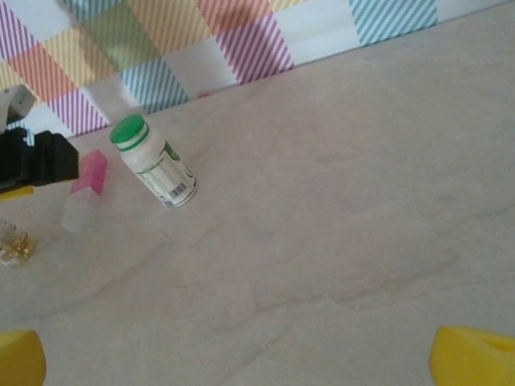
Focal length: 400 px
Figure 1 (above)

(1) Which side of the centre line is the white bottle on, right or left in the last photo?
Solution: Left.
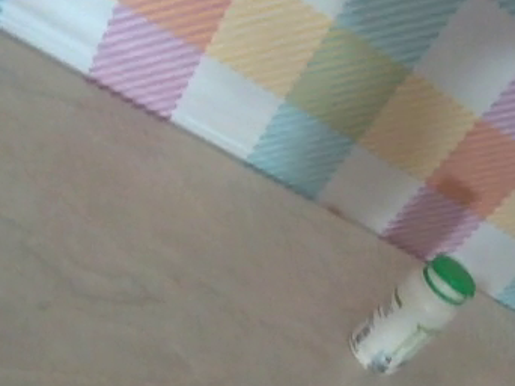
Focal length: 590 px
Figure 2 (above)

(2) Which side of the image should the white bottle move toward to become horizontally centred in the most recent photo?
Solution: Left.
